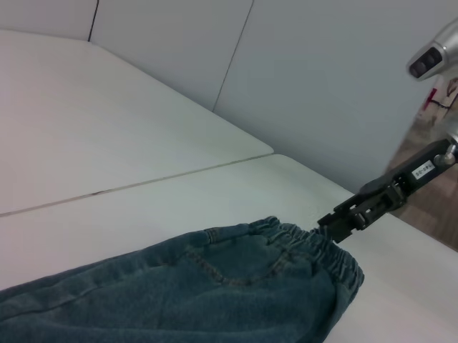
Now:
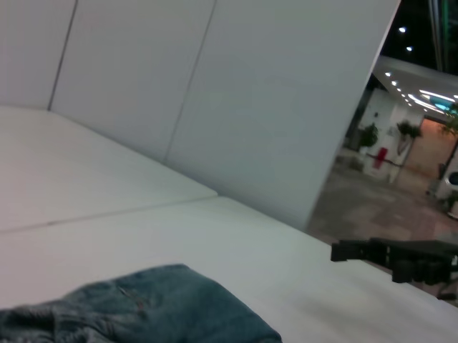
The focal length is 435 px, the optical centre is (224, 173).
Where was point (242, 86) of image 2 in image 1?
[311, 24]
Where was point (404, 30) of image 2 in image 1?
out of view
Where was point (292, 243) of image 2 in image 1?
hidden
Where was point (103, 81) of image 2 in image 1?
[148, 12]
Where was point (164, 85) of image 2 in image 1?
[217, 19]
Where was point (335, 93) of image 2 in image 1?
[425, 39]
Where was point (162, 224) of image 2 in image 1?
[220, 195]
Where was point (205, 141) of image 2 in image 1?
[260, 88]
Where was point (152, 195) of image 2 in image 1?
[205, 154]
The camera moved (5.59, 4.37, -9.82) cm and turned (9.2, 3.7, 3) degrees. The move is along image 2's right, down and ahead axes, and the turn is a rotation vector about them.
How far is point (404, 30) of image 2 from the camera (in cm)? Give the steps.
Same point in image 1: out of view, so can't triangulate
Depth by eye ≈ 469.3 cm
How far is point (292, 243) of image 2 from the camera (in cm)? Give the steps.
Same point in image 1: hidden, so can't triangulate
Depth by eye ≈ 78.0 cm
